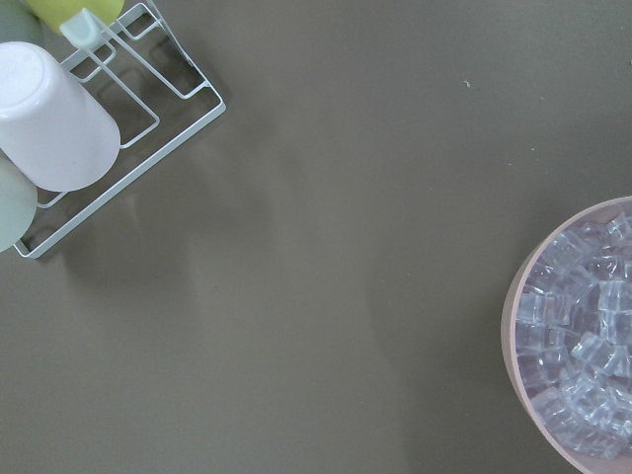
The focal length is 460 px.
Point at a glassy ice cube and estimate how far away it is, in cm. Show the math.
Position in the image: (549, 310)
Opposite edges: (542, 323), (544, 294)
Apparent span = √((544 - 542)² + (323 - 294)²) = 29 px
Real span ≈ 2.1 cm
Depth = focal length × real span / apparent span = 460 × 2.1 / 29 = 33.3 cm
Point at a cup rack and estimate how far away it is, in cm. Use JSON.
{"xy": [27, 246], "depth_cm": 41.7}
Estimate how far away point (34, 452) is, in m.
0.39
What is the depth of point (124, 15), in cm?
43.6
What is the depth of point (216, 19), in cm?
44.3
